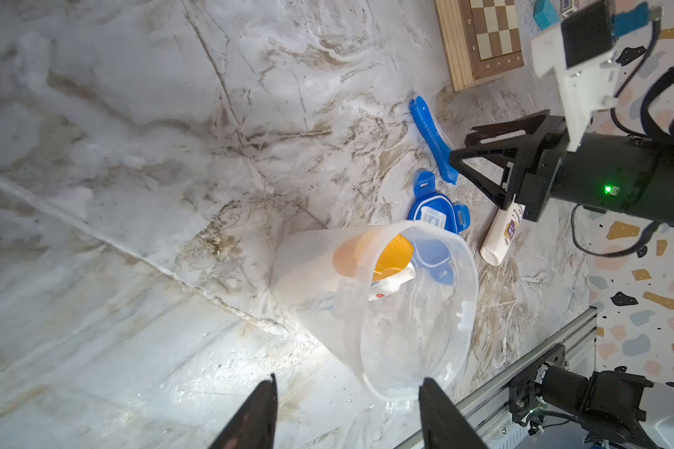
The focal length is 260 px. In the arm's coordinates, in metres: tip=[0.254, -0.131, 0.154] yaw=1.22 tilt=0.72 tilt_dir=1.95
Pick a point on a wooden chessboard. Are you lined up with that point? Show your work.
Wooden chessboard: at (478, 23)
Where the gripper would land if lowered vertically: (254, 308)
Error right in the image ≈ 0.245 m
Error up in the image ≈ 0.288 m
Image right, in the arm's axes = (cos(yaw), sin(yaw)) = (cos(1.22), sin(1.22)) = (0.344, 0.939)
Image up, in the arm's axes = (-sin(yaw), cos(yaw)) = (-0.939, 0.344)
Move = error right * image right + error up * image up = 0.245 * (0.344, 0.939) + 0.288 * (-0.939, 0.344) = (-0.186, 0.329) m
Goal = tip + move = (0.254, -0.131) + (-0.186, 0.329) = (0.068, 0.198) m
Distance to move = sqrt((-0.186)^2 + 0.329^2) = 0.378 m
Lined up (within 0.02 m)? 0.378 >= 0.02, so no
